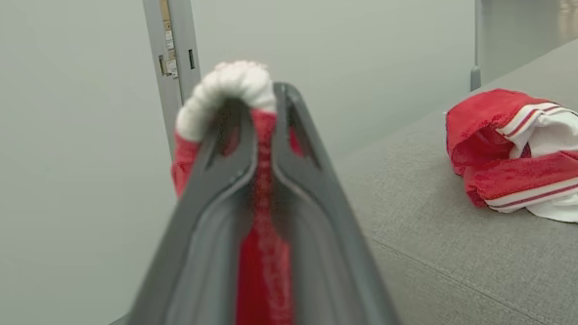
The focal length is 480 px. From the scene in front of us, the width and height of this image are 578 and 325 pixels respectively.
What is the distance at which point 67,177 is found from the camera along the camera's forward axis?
0.707 metres

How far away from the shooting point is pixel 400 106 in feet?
4.033

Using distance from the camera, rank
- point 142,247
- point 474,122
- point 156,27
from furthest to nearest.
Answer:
point 142,247, point 156,27, point 474,122

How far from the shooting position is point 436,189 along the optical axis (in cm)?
58.5

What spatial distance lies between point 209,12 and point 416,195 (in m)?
0.457

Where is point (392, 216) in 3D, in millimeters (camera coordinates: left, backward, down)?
(-116, -569, 58)

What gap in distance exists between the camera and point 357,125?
1.132 meters

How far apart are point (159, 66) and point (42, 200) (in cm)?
26.9

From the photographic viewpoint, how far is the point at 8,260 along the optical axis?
68.1 centimetres

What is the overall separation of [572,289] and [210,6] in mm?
629

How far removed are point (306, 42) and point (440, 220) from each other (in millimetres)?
529

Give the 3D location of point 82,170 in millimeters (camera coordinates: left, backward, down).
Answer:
(312, -719, 13)

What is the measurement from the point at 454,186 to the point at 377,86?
23.71 inches

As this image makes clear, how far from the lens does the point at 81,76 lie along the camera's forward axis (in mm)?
678

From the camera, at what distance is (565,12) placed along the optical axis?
10.692 feet

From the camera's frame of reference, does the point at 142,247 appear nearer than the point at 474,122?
No

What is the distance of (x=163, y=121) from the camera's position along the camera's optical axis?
789mm

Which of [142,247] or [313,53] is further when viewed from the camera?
[313,53]

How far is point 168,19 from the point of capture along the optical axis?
750 mm

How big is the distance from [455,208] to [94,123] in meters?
0.511

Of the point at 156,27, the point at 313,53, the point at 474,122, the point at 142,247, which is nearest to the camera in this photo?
the point at 474,122

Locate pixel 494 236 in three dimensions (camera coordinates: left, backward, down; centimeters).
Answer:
(-20.2, -51.0, 7.1)
